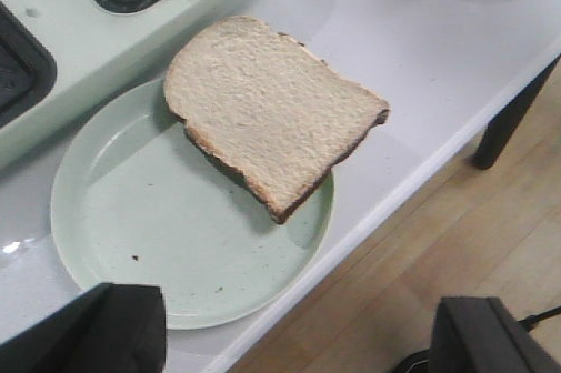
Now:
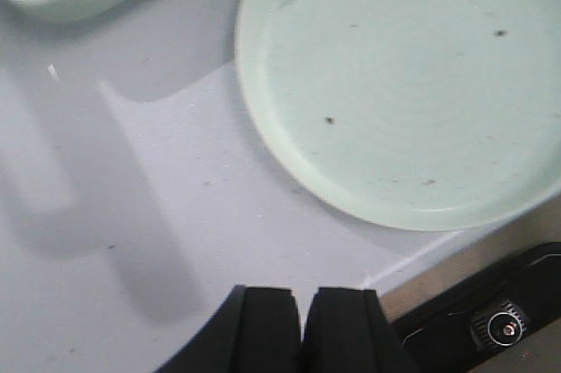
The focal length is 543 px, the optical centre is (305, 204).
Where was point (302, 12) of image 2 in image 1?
[103, 183]
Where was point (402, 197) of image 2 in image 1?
[202, 305]
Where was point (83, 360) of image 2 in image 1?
out of view
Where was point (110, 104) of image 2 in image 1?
out of view
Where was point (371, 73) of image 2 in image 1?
[164, 218]
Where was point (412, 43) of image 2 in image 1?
[192, 192]
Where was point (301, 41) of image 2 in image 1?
[105, 204]
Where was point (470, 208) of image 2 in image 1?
[254, 302]
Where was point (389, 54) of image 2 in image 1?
[176, 202]
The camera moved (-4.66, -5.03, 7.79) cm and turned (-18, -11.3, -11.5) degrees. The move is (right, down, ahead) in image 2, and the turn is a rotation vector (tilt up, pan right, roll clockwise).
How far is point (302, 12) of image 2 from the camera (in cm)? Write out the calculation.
Match in image 1: (103, 183)
Lens distortion: small
With the camera's turn undone = (103, 183) rotated by (18, 11.3, 11.5) degrees = (234, -21)
Parallax in x = 234 - 302 = -68 px
Pixels from centre = 234 - 305 = -71 px
Depth = (focal length · move right - pixels from centre · move ahead) / parallax = (543 · (-4.66) - (-71) · 7.79) / (-68) = (-2530.38 - (-553.09)) / (-68) = -1977.29 / (-68) = 29.1 cm
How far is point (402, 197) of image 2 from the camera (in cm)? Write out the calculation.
Match in image 1: (202, 305)
Lens distortion: small
With the camera's turn undone = (202, 305) rotated by (18, 11.3, 11.5) degrees = (310, 122)
Parallax in x = 310 - 402 = -92 px
Pixels from centre = 310 - 305 = 5 px
Depth = (focal length · move right - pixels from centre · move ahead) / parallax = (543 · (-4.66) - 5 · 7.79) / (-92) = (-2530.38 - 38.95) / (-92) = -2569.33 / (-92) = 27.9 cm
